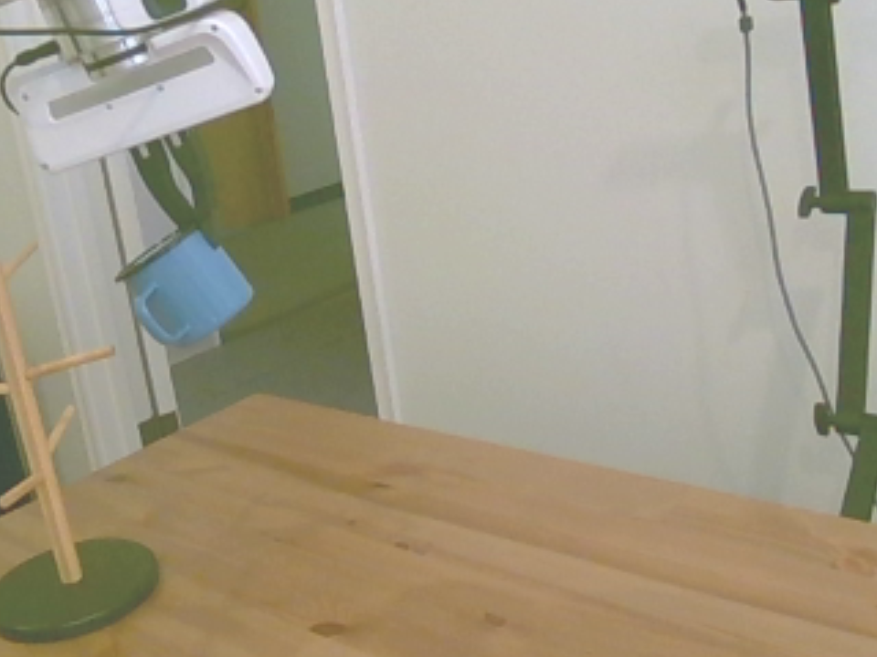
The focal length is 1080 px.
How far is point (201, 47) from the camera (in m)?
0.801
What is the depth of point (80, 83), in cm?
81.9
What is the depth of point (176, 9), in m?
0.775
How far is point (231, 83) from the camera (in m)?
0.805
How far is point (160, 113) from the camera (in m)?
0.820
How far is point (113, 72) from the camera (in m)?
0.813
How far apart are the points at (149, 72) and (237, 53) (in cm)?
7.2
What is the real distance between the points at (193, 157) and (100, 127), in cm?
7.3
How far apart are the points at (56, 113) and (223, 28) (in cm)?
15.5
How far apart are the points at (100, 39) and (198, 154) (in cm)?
11.5
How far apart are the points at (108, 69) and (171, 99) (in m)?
0.050
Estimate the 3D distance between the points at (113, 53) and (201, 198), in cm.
12.8
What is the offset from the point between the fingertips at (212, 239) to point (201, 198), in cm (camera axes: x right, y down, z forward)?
-0.4, -3.1, -2.4
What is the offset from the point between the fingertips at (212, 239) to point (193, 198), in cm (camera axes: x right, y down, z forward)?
-1.0, -3.1, -2.4
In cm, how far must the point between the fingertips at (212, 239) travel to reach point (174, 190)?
5.2
